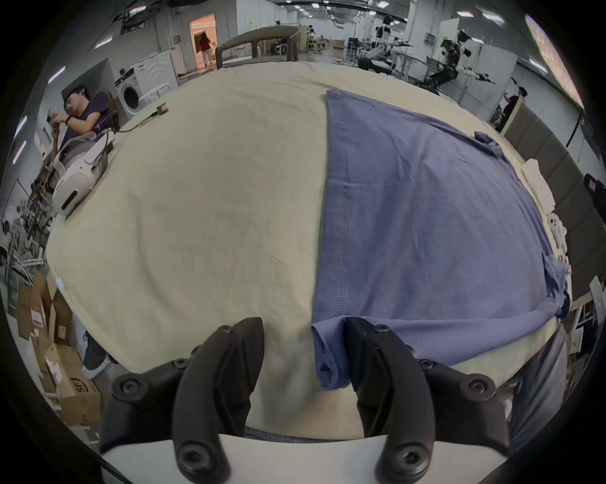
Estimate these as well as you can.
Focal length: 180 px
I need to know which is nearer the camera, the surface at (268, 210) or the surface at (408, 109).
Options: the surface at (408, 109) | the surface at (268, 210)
the surface at (268, 210)
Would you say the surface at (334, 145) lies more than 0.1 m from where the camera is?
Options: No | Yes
Yes
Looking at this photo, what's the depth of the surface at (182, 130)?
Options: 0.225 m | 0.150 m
0.225 m
